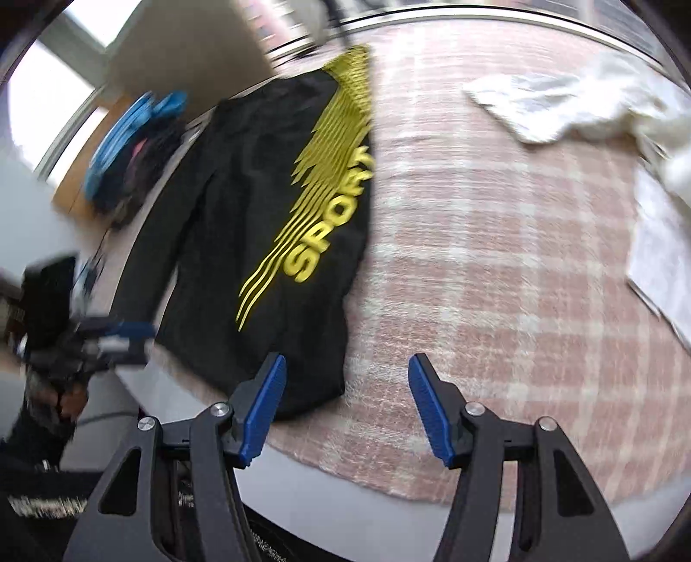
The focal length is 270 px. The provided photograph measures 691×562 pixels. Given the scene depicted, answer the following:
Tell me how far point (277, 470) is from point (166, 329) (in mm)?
202

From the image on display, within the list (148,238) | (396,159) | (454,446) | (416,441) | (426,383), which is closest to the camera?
(454,446)

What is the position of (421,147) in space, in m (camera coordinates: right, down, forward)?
(0.061, -0.114, 0.187)

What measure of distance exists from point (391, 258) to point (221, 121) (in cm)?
44.2

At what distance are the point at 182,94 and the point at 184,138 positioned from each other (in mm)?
122

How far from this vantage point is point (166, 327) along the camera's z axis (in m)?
0.249

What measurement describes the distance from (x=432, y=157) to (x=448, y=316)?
12.3 centimetres

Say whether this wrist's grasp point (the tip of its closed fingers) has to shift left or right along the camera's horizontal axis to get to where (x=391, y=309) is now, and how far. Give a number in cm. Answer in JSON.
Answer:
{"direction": "right", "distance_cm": 2.5}

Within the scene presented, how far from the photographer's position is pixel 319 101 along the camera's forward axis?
26.3 centimetres

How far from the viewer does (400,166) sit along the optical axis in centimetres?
18.8

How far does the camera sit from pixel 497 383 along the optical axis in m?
0.116

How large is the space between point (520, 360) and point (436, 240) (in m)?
0.088

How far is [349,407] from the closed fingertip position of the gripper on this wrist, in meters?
0.036

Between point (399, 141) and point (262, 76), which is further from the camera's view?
point (262, 76)

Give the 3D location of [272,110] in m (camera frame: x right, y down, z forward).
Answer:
(-0.104, -0.253, 0.306)

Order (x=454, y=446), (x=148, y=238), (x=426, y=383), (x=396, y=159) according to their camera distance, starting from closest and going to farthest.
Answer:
1. (x=454, y=446)
2. (x=426, y=383)
3. (x=396, y=159)
4. (x=148, y=238)

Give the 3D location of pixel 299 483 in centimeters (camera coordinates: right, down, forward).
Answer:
(-3.1, 12.7, 13.8)

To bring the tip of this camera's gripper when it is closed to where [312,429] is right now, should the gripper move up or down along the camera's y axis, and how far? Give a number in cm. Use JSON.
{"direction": "down", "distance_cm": 5.1}

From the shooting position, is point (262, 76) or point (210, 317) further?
point (262, 76)

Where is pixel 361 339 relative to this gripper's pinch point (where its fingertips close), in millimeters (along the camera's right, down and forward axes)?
(8, -6, 27)

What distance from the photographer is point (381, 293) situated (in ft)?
0.527

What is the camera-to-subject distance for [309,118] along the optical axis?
25.8cm

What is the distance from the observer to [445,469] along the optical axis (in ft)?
0.362

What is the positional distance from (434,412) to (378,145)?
8.22 inches

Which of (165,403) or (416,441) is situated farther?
(165,403)

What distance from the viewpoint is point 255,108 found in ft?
1.100

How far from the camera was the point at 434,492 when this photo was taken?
0.107m
